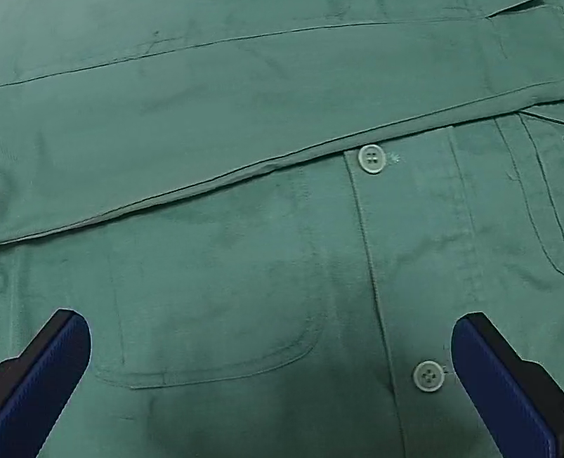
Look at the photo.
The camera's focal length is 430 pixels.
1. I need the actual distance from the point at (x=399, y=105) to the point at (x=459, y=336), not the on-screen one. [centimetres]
Estimated: 13.8 cm.
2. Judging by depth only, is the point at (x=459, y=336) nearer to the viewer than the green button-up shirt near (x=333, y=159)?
Yes.
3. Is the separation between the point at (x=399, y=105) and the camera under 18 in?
Yes.
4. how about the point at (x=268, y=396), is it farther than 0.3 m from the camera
No.
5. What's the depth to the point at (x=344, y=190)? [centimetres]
Estimated at 20.6 cm.
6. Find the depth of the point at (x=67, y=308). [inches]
Looks like 8.1 in.
